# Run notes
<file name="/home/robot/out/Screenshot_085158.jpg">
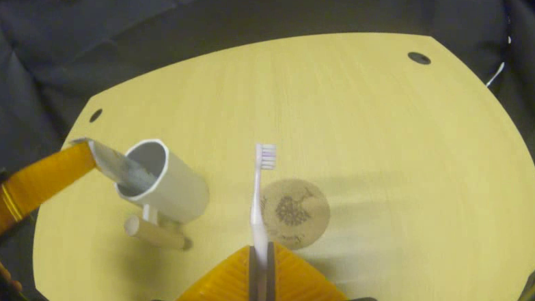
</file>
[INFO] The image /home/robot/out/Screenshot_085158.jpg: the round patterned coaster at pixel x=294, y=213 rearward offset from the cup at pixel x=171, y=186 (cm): 4
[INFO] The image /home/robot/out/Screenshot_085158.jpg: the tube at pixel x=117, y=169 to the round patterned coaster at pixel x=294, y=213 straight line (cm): 20
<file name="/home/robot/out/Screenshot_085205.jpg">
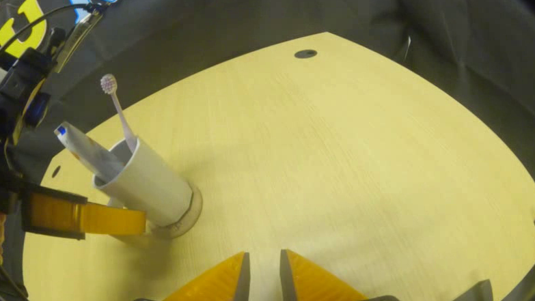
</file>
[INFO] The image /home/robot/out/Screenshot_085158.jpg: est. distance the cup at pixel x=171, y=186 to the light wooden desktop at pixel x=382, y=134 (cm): 29
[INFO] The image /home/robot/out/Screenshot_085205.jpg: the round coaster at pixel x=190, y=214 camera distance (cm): 25
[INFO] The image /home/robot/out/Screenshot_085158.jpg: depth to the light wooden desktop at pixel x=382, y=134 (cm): 29
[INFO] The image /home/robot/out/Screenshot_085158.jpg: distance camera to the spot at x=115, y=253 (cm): 25
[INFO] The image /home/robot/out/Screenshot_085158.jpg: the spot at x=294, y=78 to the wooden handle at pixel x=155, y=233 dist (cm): 37
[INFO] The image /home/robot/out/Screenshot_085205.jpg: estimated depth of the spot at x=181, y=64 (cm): 55
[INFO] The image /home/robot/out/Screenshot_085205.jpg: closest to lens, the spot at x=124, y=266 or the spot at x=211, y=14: spot at x=124, y=266
